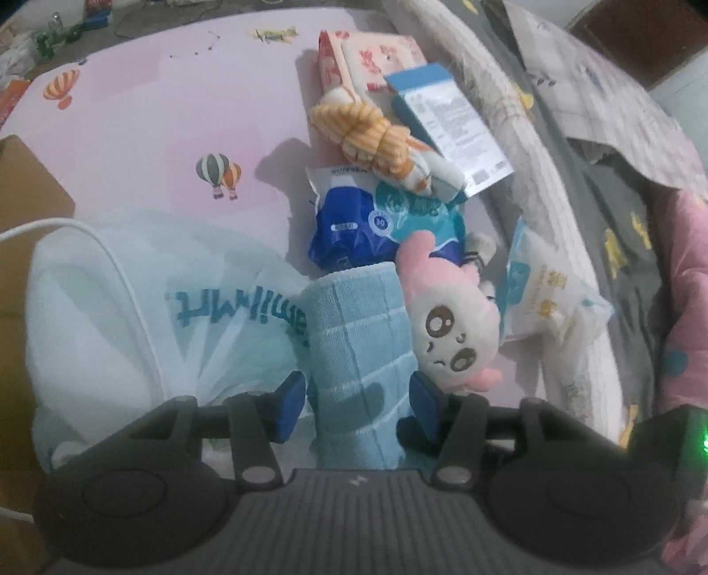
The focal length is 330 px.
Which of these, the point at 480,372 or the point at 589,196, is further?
the point at 589,196

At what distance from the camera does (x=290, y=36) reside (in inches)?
12.10

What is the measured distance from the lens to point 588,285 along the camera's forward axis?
0.248 meters

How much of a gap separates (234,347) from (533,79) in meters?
0.492

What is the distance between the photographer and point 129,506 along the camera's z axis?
42 mm

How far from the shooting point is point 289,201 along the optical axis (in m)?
0.266

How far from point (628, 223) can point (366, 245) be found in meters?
0.450

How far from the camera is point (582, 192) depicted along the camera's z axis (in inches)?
12.46

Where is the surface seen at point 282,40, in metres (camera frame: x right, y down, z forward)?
(-0.093, -0.327, 0.303)

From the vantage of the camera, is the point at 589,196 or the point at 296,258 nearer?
the point at 296,258

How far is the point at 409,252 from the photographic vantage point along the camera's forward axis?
8.82 inches

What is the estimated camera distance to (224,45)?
0.919 feet

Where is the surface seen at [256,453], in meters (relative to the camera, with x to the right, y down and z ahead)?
(-0.023, 0.034, 0.069)

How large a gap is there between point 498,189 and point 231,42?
0.357 m

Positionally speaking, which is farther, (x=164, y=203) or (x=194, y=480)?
(x=164, y=203)

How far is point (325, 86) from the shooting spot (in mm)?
281

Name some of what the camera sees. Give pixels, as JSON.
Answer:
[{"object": "green light", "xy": [706, 445]}]

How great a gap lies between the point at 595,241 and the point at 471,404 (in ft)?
1.102
